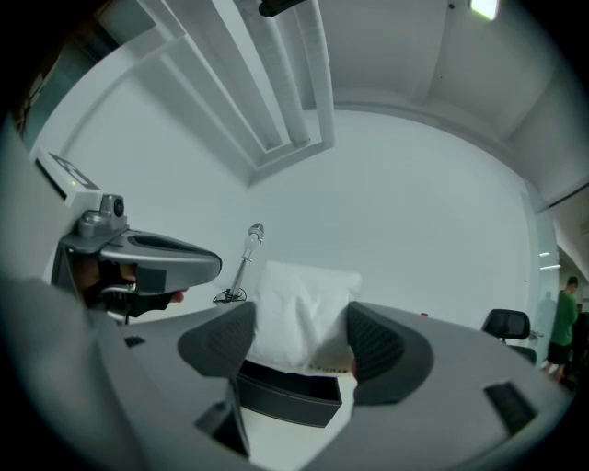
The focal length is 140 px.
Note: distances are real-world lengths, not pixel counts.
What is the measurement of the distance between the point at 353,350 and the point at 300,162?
102.4 cm

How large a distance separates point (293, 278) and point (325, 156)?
977 millimetres

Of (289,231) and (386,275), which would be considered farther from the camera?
(289,231)

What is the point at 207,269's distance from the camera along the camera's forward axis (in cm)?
10.8

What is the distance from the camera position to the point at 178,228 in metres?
0.568

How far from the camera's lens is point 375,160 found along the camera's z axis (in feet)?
2.528

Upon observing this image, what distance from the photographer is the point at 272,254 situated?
30.61 inches

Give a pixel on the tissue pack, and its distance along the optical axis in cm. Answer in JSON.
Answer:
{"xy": [303, 316], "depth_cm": 8.6}

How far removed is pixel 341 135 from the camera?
2.948ft

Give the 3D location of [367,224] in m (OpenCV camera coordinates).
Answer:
(0.371, -0.052, 0.683)

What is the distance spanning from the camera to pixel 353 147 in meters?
0.840

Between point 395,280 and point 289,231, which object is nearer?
point 395,280

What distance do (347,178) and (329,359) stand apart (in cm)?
87.7

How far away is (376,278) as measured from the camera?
0.601m

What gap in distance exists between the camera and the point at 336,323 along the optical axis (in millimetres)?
81

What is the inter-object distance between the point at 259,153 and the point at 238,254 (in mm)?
796

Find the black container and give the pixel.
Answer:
(287, 391)

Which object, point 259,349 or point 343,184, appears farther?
point 343,184

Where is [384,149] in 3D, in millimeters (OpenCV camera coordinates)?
(598, -580, 777)
